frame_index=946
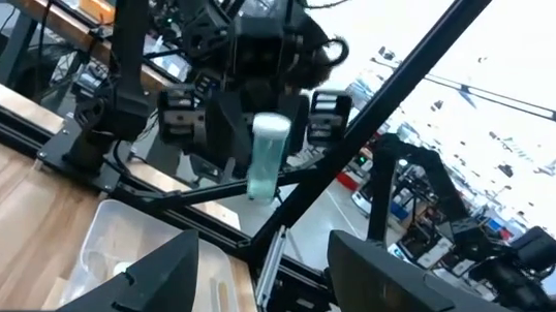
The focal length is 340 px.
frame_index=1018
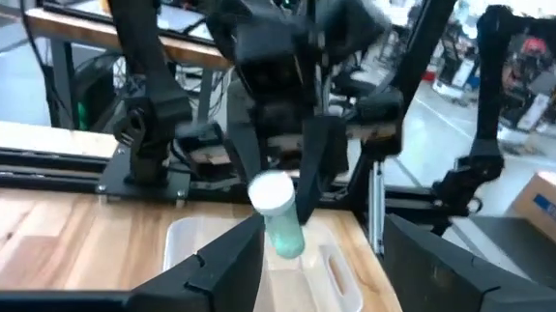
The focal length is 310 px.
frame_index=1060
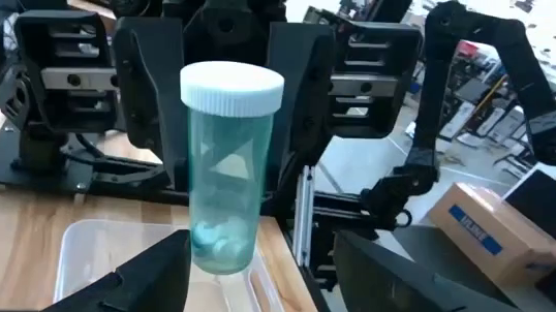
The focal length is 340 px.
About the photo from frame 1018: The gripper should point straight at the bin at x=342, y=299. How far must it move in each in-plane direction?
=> 0.037 meters to the right, then 0.198 meters down
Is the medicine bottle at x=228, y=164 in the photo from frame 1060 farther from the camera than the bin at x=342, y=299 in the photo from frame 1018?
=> no
